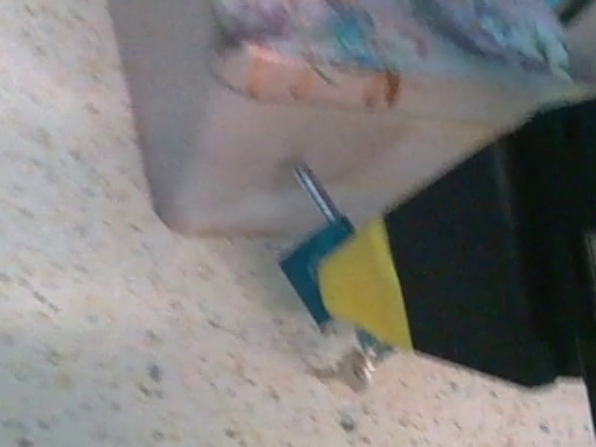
> what is distance of pixel (185, 293) to the camera
Approximately 9.6 in
> Estimate how far from the lens pixel (336, 101) is.
Approximately 8.3 in
> If you measured straight from pixel (43, 280) to pixel (209, 291) with a ruler, what would you get?
Approximately 2.0 in
> Estimate how far from the lens pixel (43, 280) is.
Approximately 9.0 in
> What's the camera's distance to pixel (528, 66)?
Approximately 9.4 in
> As seen in the photo, which lies farther from the camera: pixel (54, 379) or pixel (209, 291)?
Pixel (209, 291)
> Tell me if pixel (311, 339) is nearer to the camera than 20 in.
Yes
